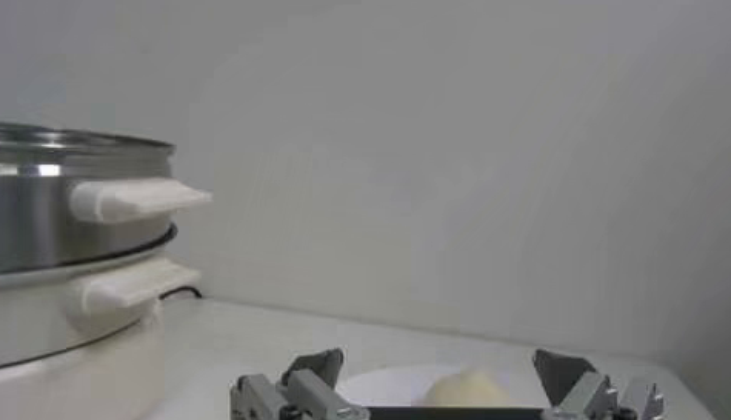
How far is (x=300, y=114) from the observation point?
674 millimetres

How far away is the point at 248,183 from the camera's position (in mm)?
701

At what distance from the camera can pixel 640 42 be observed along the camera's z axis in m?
0.567

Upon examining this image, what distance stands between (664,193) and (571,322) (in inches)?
7.76

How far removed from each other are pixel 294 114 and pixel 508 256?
0.332 meters

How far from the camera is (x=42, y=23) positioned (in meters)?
0.737

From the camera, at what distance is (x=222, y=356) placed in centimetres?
55.4

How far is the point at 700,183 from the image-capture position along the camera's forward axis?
567 millimetres

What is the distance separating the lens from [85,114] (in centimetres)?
74.0

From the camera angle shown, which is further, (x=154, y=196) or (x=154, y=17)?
(x=154, y=17)

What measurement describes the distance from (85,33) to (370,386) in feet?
2.006

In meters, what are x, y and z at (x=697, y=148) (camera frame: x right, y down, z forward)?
(0.395, -0.074, 0.564)

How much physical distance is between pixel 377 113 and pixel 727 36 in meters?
0.417

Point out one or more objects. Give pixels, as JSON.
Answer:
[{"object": "baozi", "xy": [460, 391]}]

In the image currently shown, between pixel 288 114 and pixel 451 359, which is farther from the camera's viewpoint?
pixel 288 114

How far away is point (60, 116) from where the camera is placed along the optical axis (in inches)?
29.44

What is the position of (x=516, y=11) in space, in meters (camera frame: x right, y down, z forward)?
(0.180, -0.235, 0.596)

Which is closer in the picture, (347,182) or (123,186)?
(123,186)
